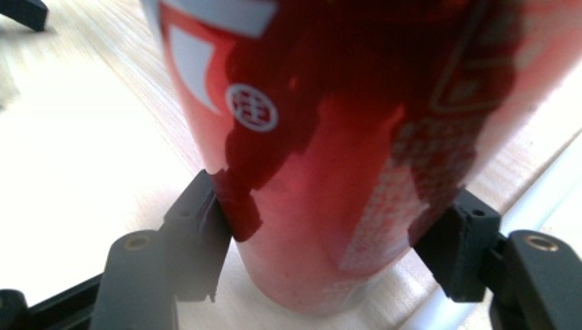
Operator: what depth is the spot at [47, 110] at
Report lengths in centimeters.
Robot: 18.7
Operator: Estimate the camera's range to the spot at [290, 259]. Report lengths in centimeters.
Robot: 6.9
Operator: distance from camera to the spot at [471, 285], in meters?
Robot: 0.075
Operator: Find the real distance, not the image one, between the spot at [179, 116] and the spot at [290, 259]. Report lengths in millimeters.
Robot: 139
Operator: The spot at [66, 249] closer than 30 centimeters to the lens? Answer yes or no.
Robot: yes
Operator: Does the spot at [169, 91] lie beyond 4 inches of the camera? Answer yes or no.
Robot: yes
